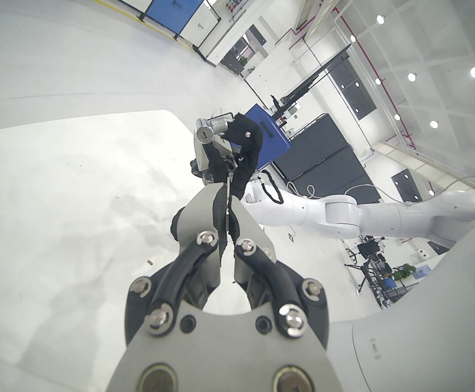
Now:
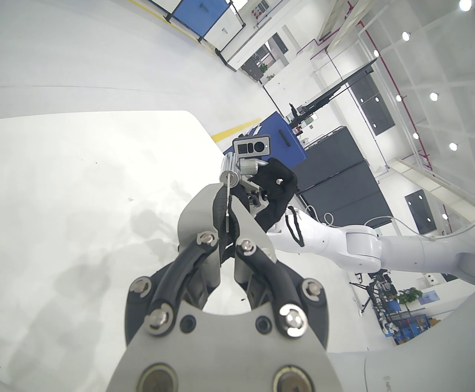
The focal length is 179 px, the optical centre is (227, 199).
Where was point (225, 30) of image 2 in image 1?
[200, 26]
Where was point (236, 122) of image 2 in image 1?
hidden
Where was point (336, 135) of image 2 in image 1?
[319, 122]
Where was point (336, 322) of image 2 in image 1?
[334, 303]
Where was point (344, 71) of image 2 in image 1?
[322, 58]
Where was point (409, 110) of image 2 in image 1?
[388, 92]
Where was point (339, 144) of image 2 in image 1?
[323, 132]
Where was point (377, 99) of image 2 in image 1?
[357, 84]
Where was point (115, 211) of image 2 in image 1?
[102, 207]
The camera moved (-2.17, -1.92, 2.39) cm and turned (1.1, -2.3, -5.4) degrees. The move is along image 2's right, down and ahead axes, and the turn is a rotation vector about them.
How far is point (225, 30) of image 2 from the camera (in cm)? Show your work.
Same point in image 1: (200, 26)
Lens distortion: too large to triangulate
Estimated depth: about 411.4 cm
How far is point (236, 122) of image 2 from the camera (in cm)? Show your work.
Same point in image 1: hidden, so can't triangulate
Estimated depth: about 330.7 cm
